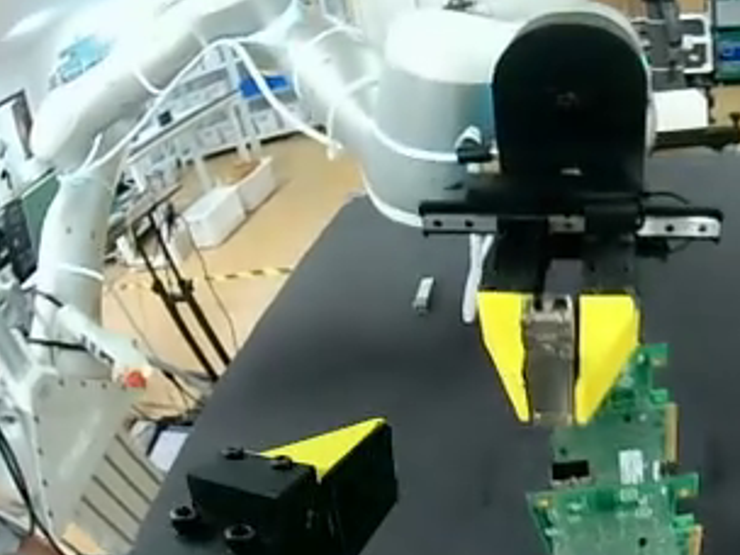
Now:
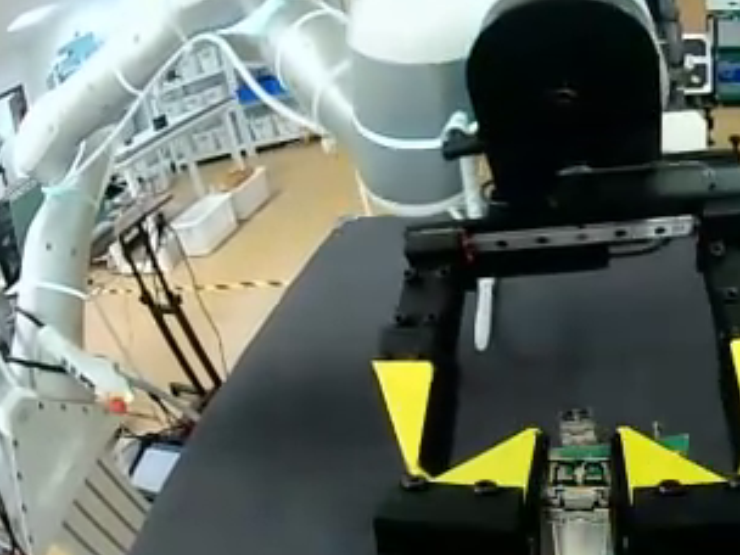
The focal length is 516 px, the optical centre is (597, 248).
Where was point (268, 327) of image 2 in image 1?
[283, 298]
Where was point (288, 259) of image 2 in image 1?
[294, 246]
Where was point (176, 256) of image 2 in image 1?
[187, 247]
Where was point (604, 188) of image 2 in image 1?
moved
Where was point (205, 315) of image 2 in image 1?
[217, 303]
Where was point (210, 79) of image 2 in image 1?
[213, 74]
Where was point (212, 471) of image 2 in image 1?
[232, 431]
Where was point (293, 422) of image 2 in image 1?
[309, 381]
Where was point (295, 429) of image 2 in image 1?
[311, 388]
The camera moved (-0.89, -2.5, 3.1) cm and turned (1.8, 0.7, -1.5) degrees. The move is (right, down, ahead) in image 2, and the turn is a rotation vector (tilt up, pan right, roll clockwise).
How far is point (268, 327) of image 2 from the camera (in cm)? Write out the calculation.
Match in image 1: (283, 298)
Lens distortion: too large to triangulate
Depth by eye: about 52.9 cm
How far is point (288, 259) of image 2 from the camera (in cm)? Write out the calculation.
Match in image 1: (294, 246)
Lens distortion: too large to triangulate
Depth by eye: about 227.7 cm
